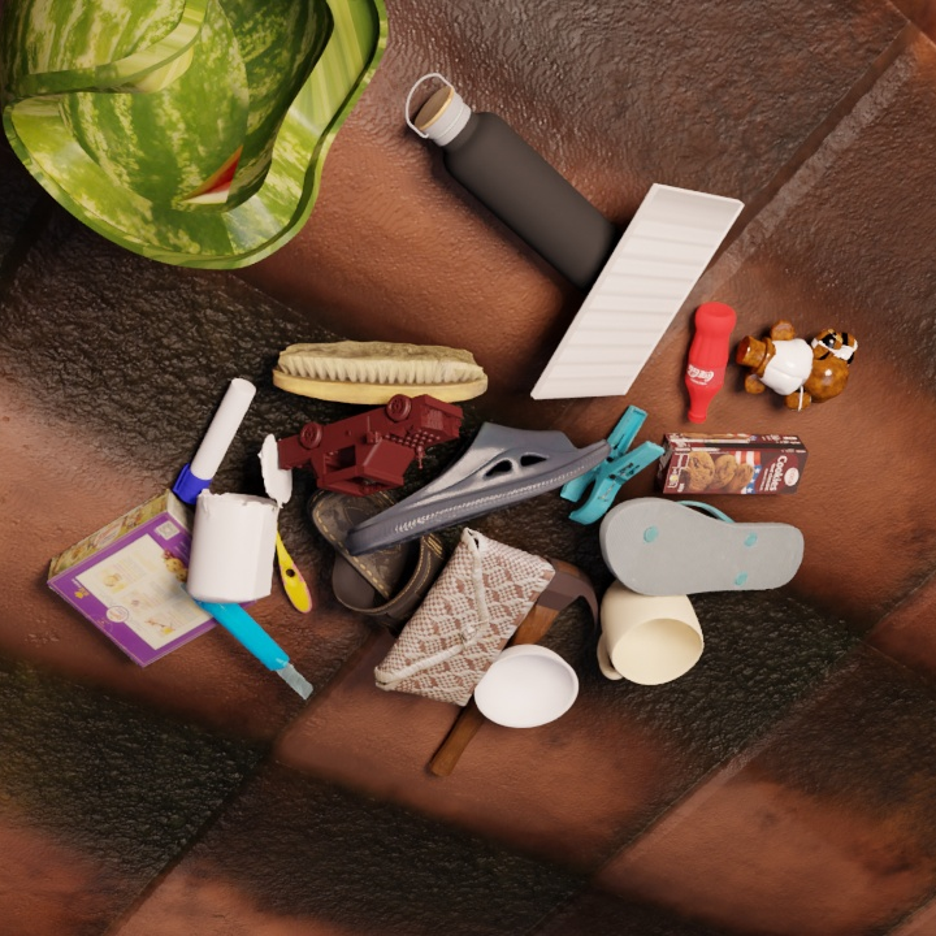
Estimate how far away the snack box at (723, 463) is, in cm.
119.8
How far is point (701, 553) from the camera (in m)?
1.206
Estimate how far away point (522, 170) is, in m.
0.951
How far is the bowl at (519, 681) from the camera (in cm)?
128.0
